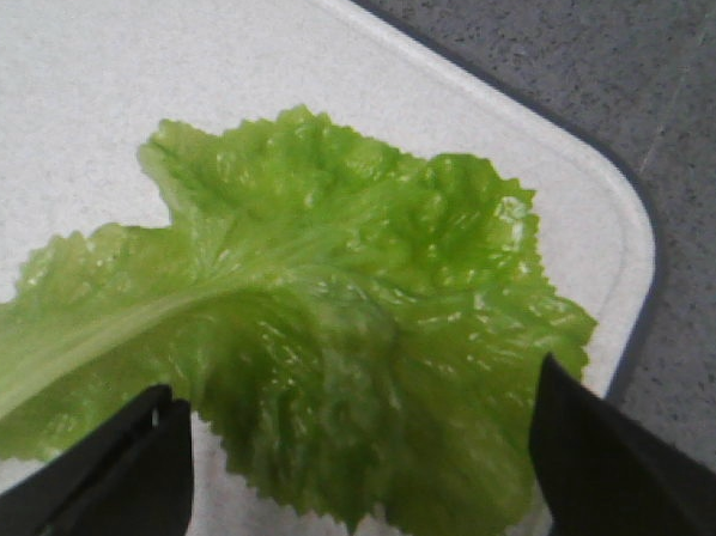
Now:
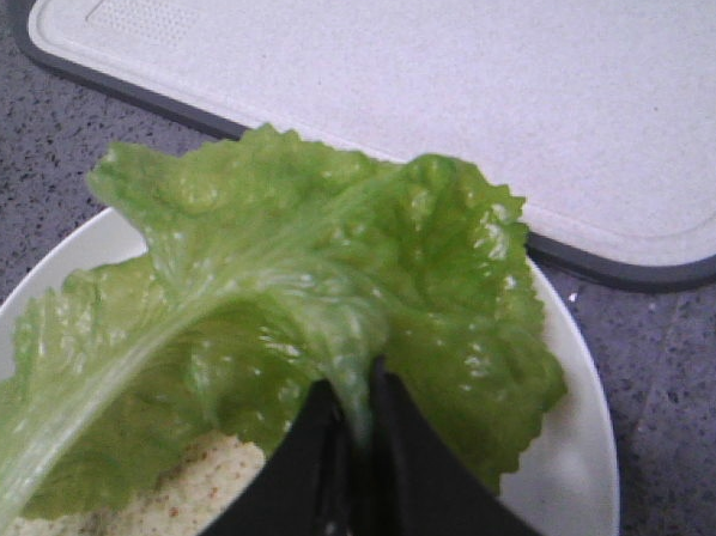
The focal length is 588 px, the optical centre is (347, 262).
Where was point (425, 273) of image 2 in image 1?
moved
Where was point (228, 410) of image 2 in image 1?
moved
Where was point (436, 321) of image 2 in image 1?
moved
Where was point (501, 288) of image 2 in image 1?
moved
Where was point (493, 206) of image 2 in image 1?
moved
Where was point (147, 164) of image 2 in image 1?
moved
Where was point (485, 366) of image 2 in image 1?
moved
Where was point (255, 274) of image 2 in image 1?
moved
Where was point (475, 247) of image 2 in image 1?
moved
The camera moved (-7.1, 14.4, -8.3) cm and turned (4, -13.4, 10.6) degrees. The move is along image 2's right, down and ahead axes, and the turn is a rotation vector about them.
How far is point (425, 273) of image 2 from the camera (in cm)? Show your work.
Same point in image 1: it moved, so can't triangulate
Estimated depth ≈ 14.5 cm
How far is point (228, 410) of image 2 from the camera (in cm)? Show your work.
Same point in image 1: it moved, so can't triangulate
Estimated depth ≈ 13.0 cm
